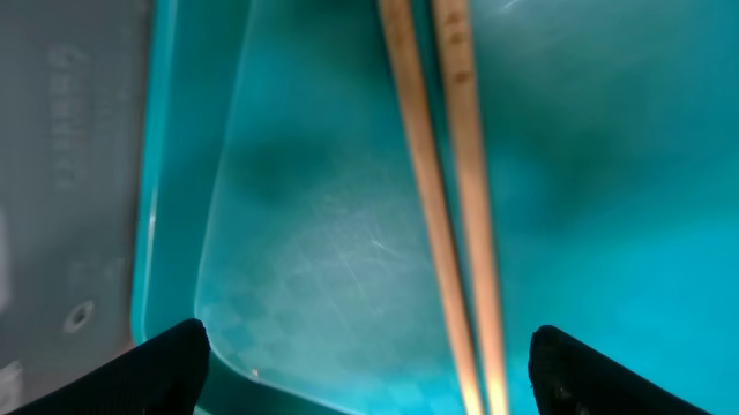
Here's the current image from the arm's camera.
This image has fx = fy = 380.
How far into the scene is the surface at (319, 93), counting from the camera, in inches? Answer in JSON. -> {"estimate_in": 4.2}
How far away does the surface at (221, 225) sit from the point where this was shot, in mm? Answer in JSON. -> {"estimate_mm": 129}
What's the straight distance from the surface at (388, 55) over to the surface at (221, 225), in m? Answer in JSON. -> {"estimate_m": 0.079}
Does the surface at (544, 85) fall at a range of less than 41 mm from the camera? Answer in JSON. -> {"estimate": false}
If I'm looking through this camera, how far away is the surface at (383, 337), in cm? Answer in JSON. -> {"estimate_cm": 14.2}
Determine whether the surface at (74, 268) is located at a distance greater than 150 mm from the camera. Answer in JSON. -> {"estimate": false}
